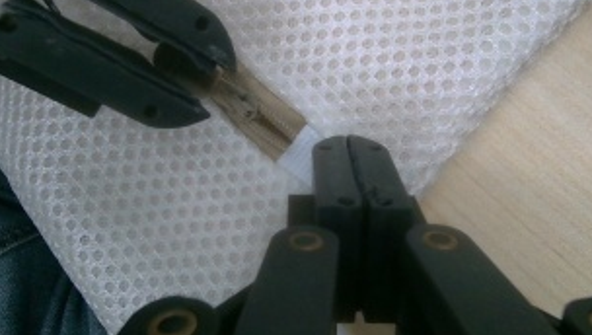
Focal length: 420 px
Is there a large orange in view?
No.
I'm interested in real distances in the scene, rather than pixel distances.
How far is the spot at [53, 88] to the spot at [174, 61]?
2.6 centimeters.
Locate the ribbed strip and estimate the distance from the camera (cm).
[259, 111], 11.4 centimeters
